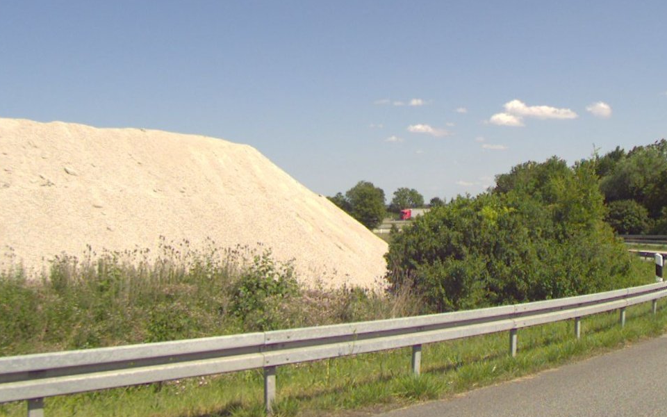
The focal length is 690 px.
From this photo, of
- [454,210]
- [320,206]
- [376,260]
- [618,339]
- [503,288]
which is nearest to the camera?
[618,339]

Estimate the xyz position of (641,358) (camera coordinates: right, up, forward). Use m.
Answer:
(4.12, -1.93, 8.86)

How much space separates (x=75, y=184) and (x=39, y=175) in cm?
153

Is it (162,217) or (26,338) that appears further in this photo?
(162,217)

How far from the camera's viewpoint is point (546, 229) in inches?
844

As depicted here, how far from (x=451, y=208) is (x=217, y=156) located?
15.6 metres

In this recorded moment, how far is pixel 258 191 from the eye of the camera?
1506 inches

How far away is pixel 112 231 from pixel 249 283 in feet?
48.8

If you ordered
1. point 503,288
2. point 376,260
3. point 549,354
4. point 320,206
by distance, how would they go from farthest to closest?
point 320,206 > point 376,260 > point 503,288 > point 549,354

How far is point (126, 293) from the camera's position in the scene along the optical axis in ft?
51.4

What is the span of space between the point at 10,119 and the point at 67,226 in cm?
848

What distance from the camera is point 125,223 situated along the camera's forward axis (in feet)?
102

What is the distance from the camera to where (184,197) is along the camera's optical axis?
34463 mm

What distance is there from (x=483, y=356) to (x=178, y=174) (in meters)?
28.9

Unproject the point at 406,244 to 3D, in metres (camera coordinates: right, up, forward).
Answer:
(2.50, -1.18, 23.07)

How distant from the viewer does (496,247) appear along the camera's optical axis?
68.4ft

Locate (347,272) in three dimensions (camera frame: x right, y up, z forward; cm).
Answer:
(77, -311, 3450)

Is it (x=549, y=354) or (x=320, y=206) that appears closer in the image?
(x=549, y=354)

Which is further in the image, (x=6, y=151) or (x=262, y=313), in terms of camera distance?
(x=6, y=151)

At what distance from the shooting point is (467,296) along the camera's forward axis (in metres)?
17.4

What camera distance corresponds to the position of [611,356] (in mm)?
9057

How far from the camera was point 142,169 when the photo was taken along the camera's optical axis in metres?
35.7

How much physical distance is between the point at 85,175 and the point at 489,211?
19.6 metres
